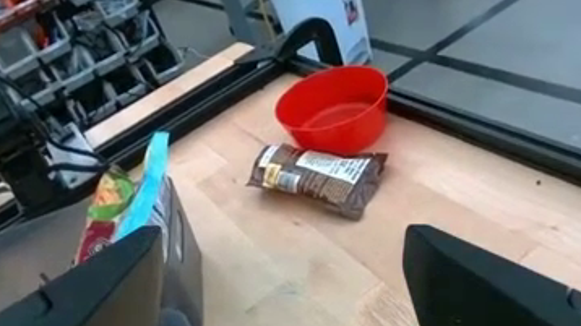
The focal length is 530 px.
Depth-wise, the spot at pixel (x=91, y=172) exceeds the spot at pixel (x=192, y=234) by 15.5 centimetres.
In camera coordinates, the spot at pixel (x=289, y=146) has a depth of 54.8 centimetres.
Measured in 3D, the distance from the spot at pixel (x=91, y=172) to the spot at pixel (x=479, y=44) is 208.1 centimetres.
